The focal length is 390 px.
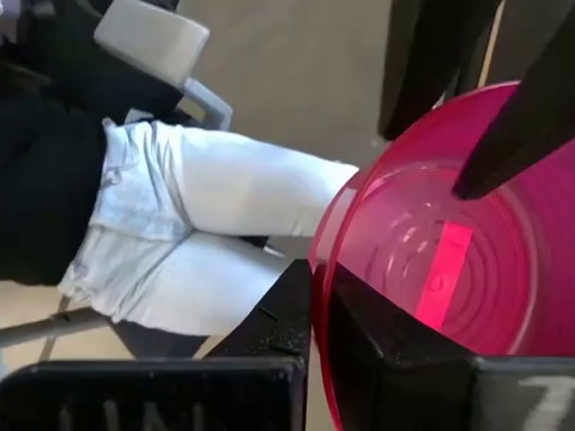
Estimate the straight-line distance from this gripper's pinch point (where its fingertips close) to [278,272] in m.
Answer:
0.562

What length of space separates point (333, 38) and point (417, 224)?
45.15 inches

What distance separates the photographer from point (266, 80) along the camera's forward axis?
4.035ft

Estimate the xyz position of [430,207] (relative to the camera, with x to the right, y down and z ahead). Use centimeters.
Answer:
(5.0, -0.3, 13.6)

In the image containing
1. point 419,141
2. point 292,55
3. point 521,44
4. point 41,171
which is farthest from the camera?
point 292,55

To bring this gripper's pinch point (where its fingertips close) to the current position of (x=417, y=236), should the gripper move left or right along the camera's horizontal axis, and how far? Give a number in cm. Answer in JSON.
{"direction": "right", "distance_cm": 3.6}

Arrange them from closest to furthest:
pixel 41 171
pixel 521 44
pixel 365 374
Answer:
pixel 365 374 < pixel 521 44 < pixel 41 171

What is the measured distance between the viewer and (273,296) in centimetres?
8.0

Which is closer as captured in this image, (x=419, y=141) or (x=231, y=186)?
(x=419, y=141)

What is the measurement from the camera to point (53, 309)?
0.869m

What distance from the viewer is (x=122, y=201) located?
60.7 centimetres

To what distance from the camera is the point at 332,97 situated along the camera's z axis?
1.108 m

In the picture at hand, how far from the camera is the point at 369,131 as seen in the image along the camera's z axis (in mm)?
1023

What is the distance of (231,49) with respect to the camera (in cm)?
133.1

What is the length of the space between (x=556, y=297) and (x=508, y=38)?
0.651ft

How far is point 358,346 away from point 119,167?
621mm

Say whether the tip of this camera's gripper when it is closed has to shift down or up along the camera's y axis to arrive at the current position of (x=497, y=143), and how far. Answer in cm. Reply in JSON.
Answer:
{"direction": "up", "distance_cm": 3.5}

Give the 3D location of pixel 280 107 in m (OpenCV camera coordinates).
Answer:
(-0.020, -0.330, 1.181)

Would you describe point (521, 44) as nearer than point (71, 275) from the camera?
Yes

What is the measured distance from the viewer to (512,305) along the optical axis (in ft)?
0.477

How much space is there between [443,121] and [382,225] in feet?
0.128

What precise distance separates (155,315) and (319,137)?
2.183ft

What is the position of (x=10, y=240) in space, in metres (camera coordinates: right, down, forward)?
(-0.409, 0.036, 0.567)

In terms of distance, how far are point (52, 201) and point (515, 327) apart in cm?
60.8

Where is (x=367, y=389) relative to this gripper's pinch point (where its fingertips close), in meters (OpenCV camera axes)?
(0.003, 0.010, -0.046)

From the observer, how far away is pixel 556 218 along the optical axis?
13.7cm

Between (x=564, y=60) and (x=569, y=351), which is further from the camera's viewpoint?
(x=569, y=351)
